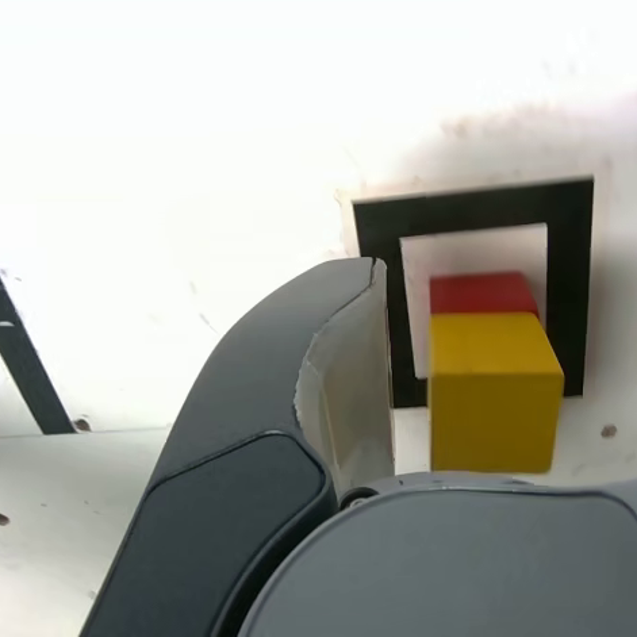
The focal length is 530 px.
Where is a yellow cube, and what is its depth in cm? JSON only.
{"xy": [494, 391], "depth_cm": 16.5}
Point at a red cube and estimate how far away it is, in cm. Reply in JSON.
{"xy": [484, 294], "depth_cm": 21.2}
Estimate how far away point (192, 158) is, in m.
0.21
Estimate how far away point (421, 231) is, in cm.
22.3
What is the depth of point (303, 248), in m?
0.23
